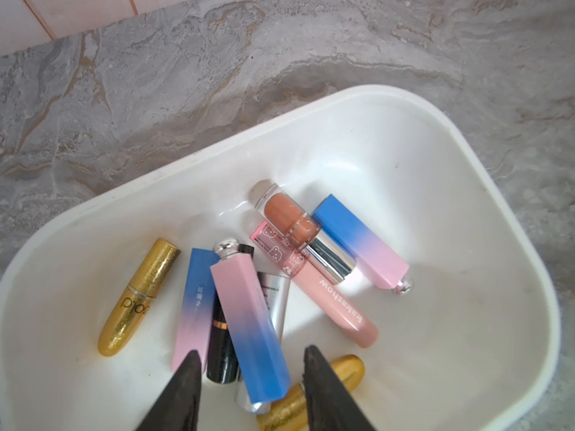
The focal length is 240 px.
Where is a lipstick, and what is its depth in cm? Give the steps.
Pixel: (286, 258)
Endpoints: (257, 228), (373, 342)
Apparent size = √((373 − 257)² + (342 − 228)²) = 163 px
True size ≈ 10.5 cm
Depth = focal length × true size / apparent size = 240 × 10.5 / 163 = 15.5 cm
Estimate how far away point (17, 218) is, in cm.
17.2
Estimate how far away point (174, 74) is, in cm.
20.1
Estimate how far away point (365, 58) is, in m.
0.215
